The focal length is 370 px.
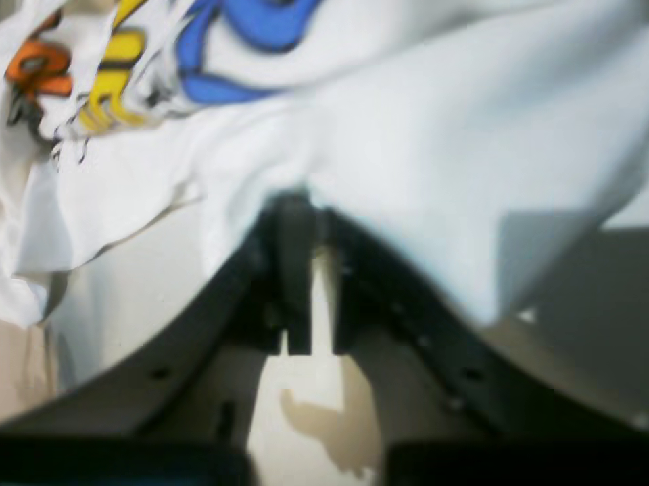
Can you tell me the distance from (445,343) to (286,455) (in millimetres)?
120

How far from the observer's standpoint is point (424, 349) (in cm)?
6.3

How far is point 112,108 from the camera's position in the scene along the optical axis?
197mm

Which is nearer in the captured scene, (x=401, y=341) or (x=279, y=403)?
(x=401, y=341)

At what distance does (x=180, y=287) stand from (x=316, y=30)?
0.140 metres

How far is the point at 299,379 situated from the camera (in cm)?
14.8

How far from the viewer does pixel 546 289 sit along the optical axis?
0.089 metres

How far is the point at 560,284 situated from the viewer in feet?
0.292

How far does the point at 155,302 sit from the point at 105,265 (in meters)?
0.061

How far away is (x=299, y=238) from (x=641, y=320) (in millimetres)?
82

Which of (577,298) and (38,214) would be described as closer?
(577,298)

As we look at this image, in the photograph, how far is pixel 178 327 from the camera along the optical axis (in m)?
0.070

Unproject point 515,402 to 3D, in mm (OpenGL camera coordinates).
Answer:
(27, -23, -52)

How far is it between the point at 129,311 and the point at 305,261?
0.187 metres

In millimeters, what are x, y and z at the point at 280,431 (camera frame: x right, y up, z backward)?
(-18, -79, -155)

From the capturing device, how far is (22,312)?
33.5 cm

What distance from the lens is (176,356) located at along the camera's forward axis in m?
0.063

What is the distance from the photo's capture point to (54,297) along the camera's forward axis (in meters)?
0.320

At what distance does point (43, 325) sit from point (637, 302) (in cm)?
42.2

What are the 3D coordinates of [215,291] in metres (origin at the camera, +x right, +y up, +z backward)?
(-0.023, -0.010, -0.079)

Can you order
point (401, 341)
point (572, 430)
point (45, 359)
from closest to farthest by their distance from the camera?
point (572, 430) → point (401, 341) → point (45, 359)

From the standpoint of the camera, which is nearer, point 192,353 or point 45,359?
point 192,353

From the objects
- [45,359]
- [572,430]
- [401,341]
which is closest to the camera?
[572,430]
